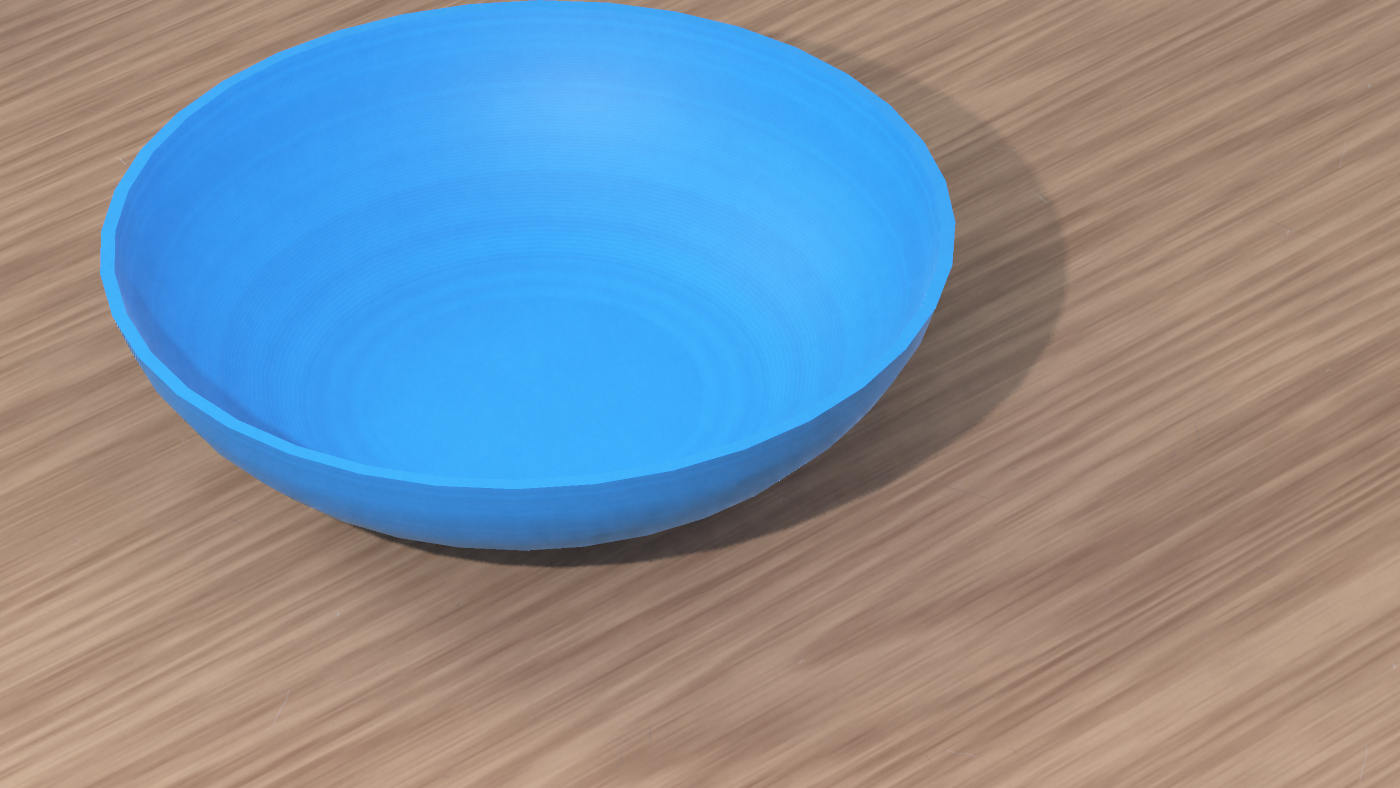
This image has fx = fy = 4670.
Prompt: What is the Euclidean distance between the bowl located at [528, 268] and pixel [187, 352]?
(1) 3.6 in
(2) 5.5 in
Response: (1) 3.6 in

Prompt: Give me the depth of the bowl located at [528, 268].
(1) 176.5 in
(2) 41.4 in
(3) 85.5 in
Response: (2) 41.4 in

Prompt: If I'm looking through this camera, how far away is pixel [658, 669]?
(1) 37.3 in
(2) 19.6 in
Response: (1) 37.3 in

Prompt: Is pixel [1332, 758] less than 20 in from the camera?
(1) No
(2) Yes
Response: (1) No

